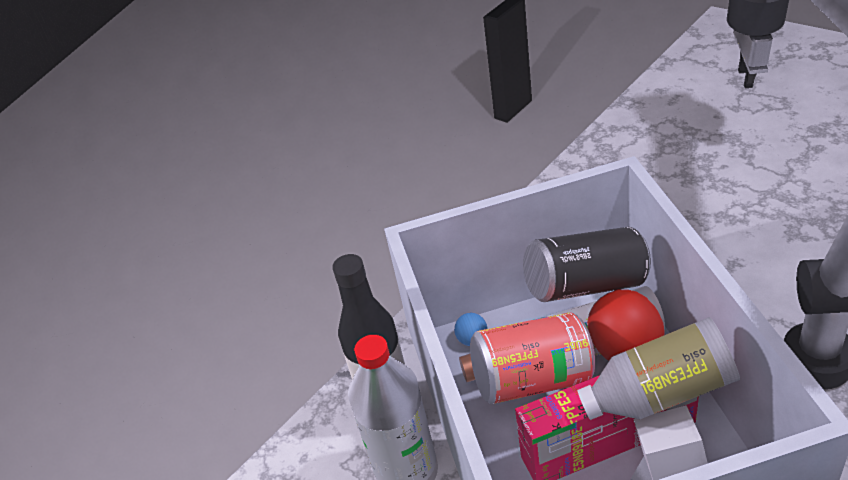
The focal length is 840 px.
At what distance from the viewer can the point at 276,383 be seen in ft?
6.185

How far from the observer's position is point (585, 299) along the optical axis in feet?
3.408

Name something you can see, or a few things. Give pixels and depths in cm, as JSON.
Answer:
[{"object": "ball", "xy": [468, 327], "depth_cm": 98.5}]

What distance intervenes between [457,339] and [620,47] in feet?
6.356

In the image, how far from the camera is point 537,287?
2.880ft

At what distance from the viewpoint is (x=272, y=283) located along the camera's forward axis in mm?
2130

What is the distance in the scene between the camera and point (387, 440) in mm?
807

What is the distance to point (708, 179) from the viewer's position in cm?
117.4

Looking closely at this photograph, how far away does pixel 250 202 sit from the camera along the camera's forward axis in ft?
7.853

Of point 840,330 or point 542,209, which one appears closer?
point 840,330

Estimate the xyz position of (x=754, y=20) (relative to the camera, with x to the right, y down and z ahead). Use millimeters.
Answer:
(415, -276, 1054)

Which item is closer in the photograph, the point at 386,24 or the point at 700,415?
the point at 700,415

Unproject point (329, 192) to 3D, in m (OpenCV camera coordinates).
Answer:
(-0.267, -0.134, 2.373)

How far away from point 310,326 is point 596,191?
1164mm

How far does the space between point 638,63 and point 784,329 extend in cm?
180.4

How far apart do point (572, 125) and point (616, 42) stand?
18.67 inches

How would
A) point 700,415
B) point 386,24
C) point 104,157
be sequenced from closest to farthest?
point 700,415
point 104,157
point 386,24

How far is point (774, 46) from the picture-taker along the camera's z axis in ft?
4.571
